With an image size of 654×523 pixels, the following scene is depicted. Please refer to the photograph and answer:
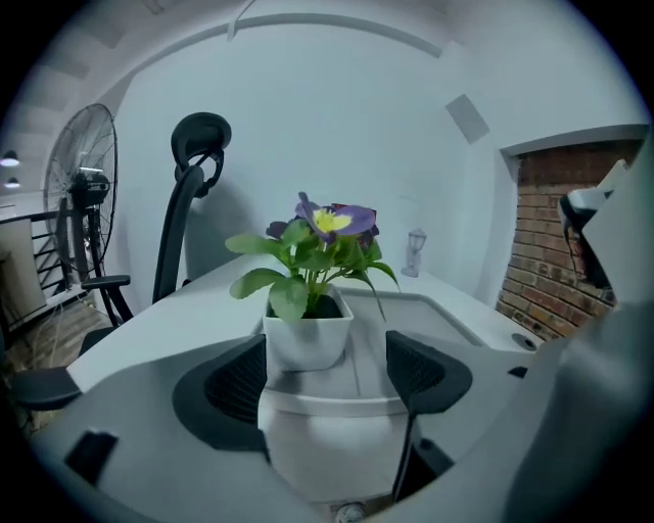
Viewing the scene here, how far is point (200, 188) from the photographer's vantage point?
0.307 m

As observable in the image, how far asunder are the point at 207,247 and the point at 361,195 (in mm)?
649

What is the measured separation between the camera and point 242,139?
0.458 m

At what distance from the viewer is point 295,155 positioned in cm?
49.3

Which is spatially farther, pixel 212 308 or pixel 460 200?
pixel 460 200

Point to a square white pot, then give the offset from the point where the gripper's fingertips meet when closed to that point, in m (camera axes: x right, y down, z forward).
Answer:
(308, 332), offset (-0.024, 0.003, 0.004)

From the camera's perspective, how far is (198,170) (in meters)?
0.216

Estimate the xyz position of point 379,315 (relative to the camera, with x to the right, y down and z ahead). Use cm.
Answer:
(8.4, 8.9, 23.8)

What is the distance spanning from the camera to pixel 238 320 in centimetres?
20.0

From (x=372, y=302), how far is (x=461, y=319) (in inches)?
8.25

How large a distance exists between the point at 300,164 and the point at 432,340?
0.610 meters

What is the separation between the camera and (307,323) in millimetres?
112

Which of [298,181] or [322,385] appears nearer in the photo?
[322,385]

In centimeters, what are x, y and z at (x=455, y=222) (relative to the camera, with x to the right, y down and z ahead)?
(58.4, -18.0, 58.1)

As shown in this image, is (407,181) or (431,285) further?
(407,181)

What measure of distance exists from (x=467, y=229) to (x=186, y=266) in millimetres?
1288

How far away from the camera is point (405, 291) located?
0.398 m

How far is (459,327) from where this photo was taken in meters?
0.198
